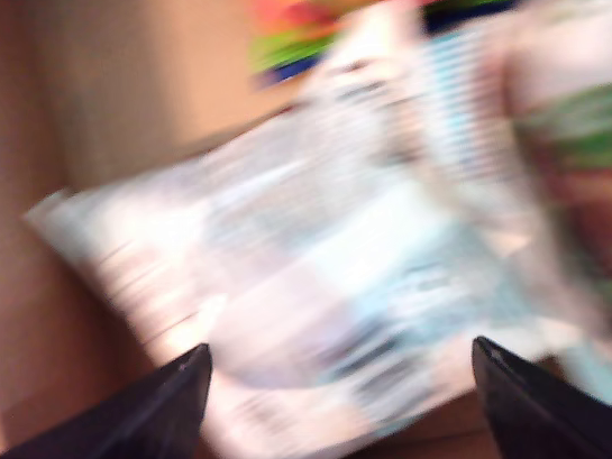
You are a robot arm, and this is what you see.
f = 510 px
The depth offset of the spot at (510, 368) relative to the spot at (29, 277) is -4.1 cm.
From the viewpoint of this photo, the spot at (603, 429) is 8.2 cm away.
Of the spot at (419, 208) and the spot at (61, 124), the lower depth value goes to the spot at (419, 208).
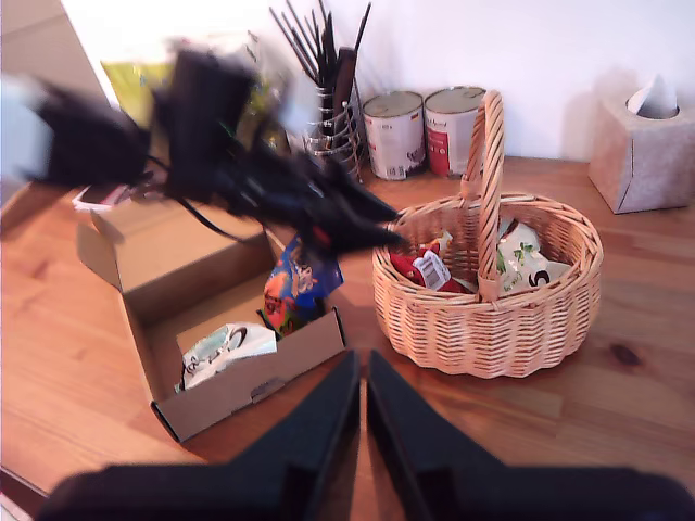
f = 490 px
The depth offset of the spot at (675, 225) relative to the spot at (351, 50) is -12.4 cm.
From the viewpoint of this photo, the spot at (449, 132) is 74.9 cm away.
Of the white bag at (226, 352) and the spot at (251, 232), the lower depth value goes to the white bag at (226, 352).
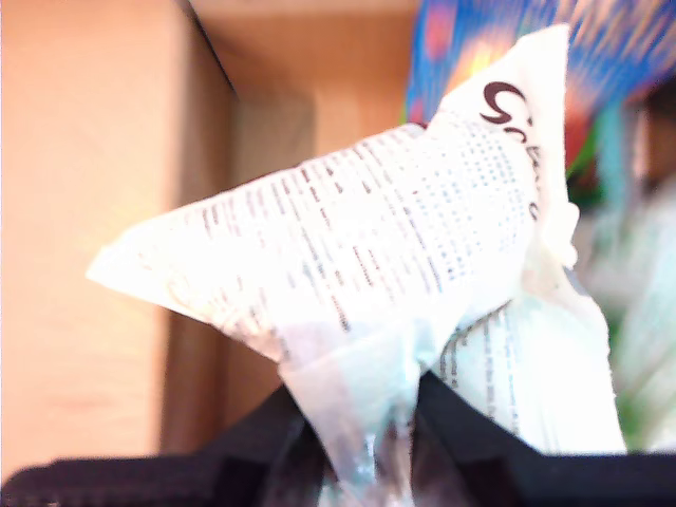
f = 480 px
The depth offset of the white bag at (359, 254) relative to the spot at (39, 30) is -8.0 cm.
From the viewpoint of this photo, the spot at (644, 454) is 5.7 cm away.
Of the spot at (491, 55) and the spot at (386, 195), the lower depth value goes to the spot at (386, 195).
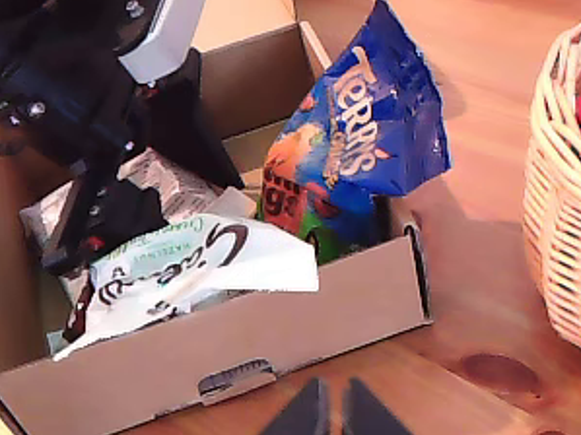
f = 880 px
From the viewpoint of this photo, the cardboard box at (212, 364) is 40.1 cm away.
